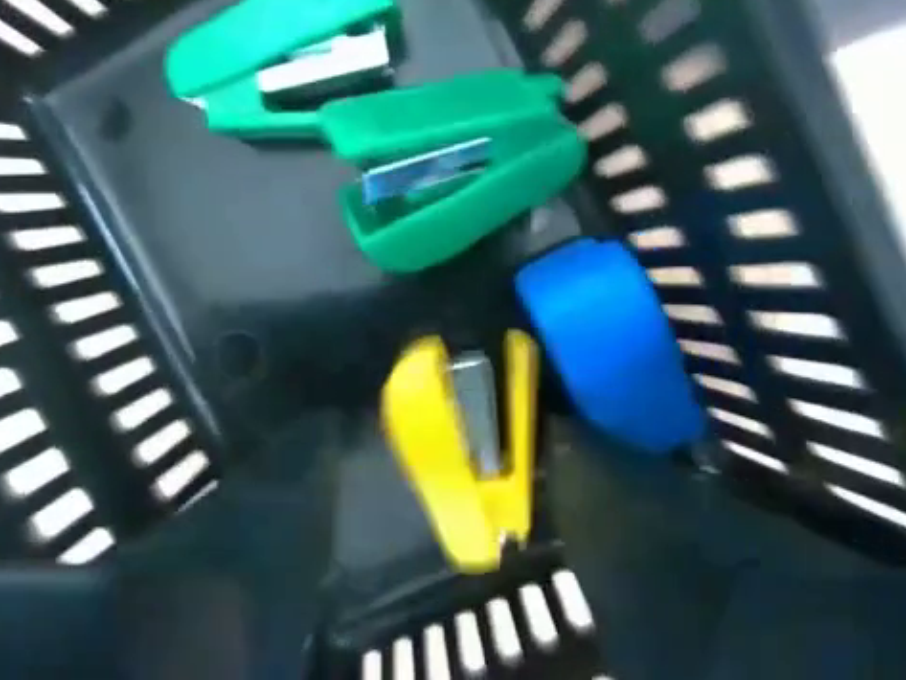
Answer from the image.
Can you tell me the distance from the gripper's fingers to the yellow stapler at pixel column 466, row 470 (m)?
0.006
